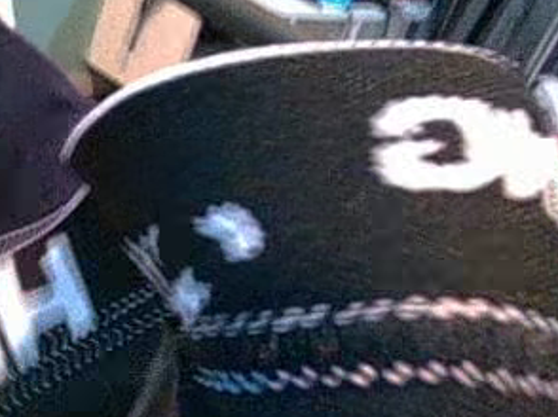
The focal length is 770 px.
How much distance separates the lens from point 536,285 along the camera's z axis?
0.072m

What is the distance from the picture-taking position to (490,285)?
7.1 cm

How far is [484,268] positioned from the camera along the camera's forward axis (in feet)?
0.235

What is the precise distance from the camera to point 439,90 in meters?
0.067

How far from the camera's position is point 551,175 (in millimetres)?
73

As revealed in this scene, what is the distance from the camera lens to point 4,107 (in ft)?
1.607

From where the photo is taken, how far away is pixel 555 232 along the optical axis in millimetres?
73

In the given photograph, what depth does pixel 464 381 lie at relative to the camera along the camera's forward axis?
2.78 inches
